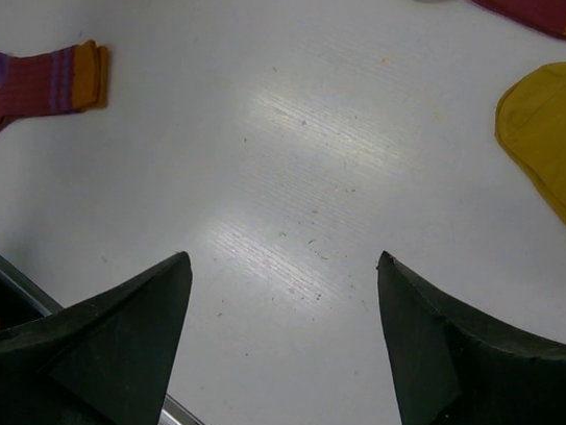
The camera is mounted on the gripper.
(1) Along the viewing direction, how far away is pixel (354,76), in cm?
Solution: I'd say 38 centimetres.
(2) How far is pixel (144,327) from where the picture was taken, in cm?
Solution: About 11 centimetres from the camera.
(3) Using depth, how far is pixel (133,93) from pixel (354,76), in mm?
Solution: approx 259 millimetres
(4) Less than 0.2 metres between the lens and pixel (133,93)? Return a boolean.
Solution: false
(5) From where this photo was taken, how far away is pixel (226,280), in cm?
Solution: The camera is 42 centimetres from pixel (226,280).
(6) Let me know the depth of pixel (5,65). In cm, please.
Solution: 54 centimetres or so.
